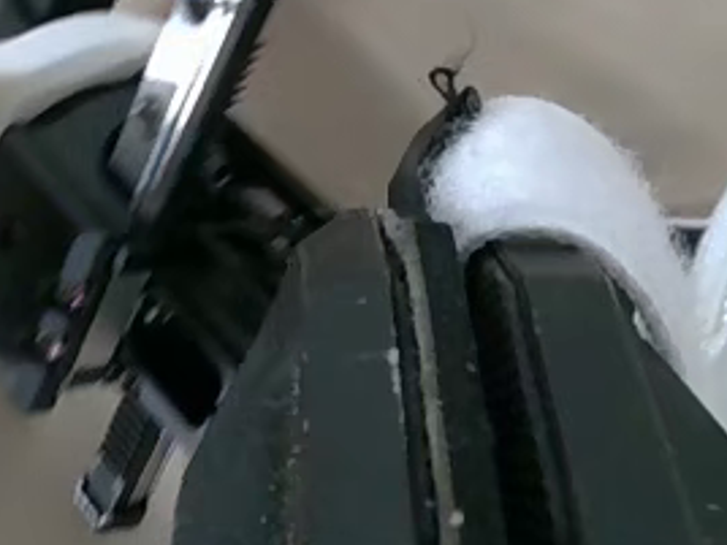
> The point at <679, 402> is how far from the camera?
6.9 centimeters
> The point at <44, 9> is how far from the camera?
20.0 centimeters
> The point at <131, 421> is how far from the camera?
20.1 centimeters
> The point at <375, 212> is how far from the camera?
8.3 centimeters
